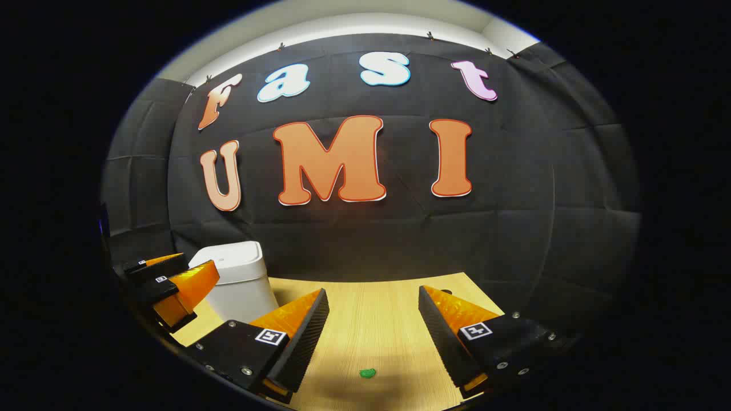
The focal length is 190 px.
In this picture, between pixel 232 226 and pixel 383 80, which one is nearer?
pixel 383 80

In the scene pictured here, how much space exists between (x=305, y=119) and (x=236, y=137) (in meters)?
0.338

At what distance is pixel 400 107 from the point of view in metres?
0.517

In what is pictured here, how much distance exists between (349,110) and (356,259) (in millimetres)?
600

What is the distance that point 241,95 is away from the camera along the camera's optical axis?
52.7cm

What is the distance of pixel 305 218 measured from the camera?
2.064 ft

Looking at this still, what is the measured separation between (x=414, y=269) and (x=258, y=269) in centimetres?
52.9

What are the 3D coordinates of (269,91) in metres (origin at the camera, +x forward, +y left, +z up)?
(0.533, 0.410, 0.569)

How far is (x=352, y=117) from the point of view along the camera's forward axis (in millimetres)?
532

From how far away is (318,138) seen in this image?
56.0cm

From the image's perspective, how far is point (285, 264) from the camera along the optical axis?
68.4 centimetres

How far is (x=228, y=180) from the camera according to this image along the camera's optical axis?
61.1cm

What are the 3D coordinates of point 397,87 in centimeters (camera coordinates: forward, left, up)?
(49.9, -11.1, 49.1)

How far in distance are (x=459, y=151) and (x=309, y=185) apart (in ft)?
1.730

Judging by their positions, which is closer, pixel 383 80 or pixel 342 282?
pixel 383 80

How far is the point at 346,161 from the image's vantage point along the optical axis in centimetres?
56.6

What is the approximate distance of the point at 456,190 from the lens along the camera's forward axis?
562 mm

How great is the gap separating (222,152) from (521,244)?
1.378m

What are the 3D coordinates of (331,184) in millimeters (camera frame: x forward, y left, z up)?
(587, 114, 97)

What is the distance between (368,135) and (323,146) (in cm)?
15.4
